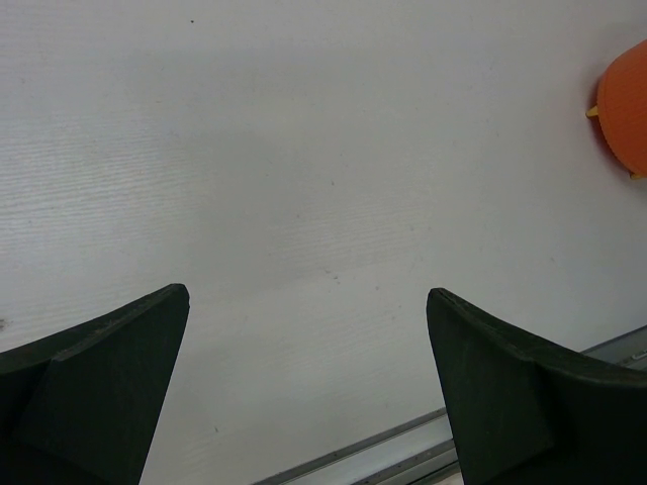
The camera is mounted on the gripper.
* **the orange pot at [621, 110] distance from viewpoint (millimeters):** 381
